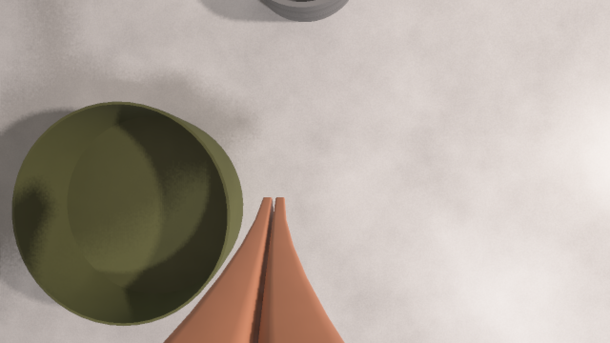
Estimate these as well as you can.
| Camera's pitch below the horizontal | 86 deg |
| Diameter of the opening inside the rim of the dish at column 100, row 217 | 0.11 m |
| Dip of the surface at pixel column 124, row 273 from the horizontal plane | 0 deg |
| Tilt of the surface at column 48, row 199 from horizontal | 86 deg |
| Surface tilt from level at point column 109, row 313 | 88 deg |
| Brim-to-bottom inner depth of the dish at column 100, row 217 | 0.04 m |
